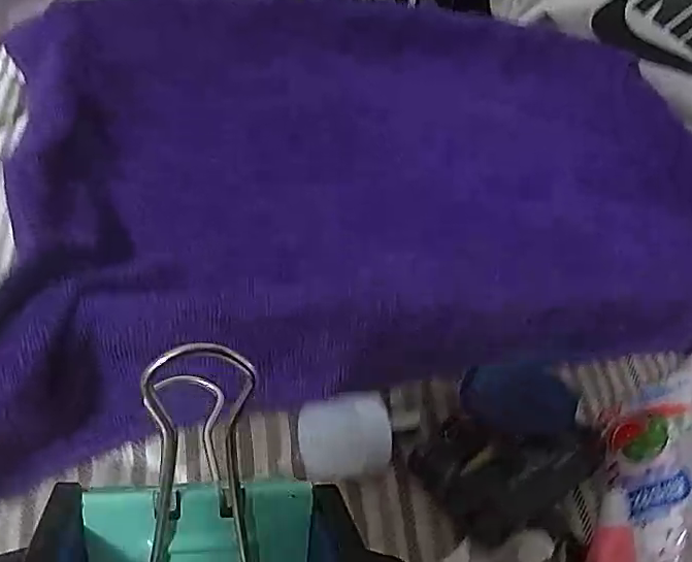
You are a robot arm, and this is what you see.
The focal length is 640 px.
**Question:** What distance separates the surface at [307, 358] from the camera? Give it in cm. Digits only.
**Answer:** 18.4

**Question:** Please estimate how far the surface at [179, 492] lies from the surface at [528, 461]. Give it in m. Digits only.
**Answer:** 0.106

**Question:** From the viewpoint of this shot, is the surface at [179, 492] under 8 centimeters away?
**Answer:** No

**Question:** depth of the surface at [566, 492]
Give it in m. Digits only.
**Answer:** 0.172

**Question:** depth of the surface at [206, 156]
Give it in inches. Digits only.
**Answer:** 10.1

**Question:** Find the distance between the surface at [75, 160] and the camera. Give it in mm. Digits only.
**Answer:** 210

